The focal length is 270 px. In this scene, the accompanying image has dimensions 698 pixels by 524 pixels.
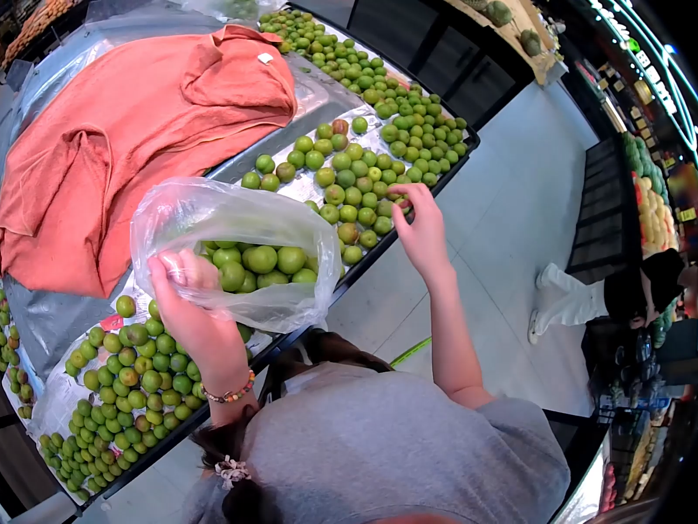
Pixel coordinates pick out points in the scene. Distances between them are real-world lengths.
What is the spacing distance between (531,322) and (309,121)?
2.268m

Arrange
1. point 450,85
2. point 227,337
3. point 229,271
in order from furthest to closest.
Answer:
point 450,85 > point 229,271 > point 227,337

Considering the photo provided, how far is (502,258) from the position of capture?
189.8 cm

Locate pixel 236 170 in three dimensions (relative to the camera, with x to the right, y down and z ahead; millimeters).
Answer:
(-199, -167, 435)

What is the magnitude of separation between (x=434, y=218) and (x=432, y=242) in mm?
31

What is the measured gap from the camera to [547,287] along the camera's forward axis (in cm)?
183.6

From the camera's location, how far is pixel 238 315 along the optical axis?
0.754ft

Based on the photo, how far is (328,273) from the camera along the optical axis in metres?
0.276

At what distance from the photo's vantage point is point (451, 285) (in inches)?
13.45

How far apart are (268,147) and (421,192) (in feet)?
0.982

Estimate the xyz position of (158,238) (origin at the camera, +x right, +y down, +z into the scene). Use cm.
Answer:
(-16.2, -2.0, 18.7)

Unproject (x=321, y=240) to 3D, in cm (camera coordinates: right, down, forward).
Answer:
(-2.8, -2.2, 28.1)

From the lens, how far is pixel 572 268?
1809 millimetres

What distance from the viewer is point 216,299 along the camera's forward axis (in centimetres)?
22.1

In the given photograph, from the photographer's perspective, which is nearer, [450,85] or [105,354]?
[105,354]

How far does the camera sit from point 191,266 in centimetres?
20.4

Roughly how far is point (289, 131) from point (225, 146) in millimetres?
136

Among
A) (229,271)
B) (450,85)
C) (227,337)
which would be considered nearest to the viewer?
(227,337)

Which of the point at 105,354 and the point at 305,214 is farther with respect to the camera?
the point at 105,354

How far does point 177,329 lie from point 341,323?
1318 millimetres

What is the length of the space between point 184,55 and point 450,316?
61.4 cm

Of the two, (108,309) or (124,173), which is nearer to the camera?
(124,173)

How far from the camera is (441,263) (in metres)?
0.338
